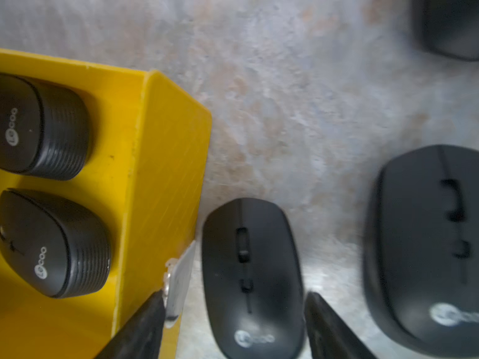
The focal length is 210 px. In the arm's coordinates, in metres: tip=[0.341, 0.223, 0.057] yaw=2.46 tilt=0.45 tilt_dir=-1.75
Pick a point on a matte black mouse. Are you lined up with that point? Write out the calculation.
Matte black mouse: pixel (471, 30)
Spot straight below the gripper: (253, 279)
Error right in the image ≈ 0.094 m
Error up in the image ≈ 0.115 m
Image right, in the arm's axes = (cos(yaw), sin(yaw)) = (cos(2.46), sin(2.46)) = (-0.777, 0.630)
Image up, in the arm's axes = (-sin(yaw), cos(yaw)) = (-0.630, -0.777)
Move = error right · image right + error up · image up = 0.094 · (-0.777, 0.630) + 0.115 · (-0.630, -0.777) = (-0.145, -0.030) m
Goal = tip + move = (0.341, 0.223) + (-0.145, -0.030) = (0.196, 0.193) m
Length of the move = √((-0.145)² + (-0.030)²) = 0.148 m
Lined up (within 0.02 m)? 0.148 ≥ 0.02, so no
